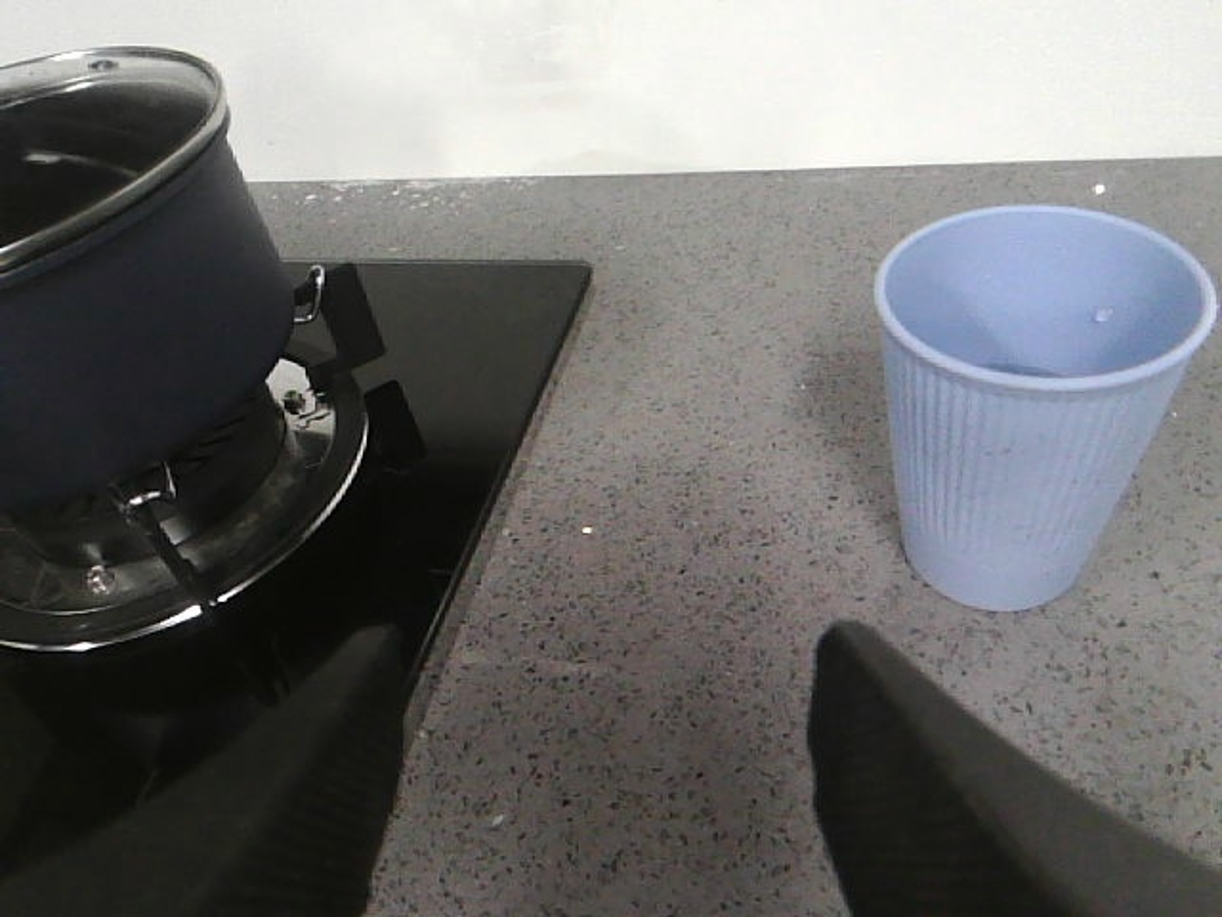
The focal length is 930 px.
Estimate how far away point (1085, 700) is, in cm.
27.5
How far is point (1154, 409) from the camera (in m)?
0.231
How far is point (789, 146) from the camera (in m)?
0.526
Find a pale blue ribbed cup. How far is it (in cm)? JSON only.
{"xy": [1045, 329], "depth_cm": 28.7}
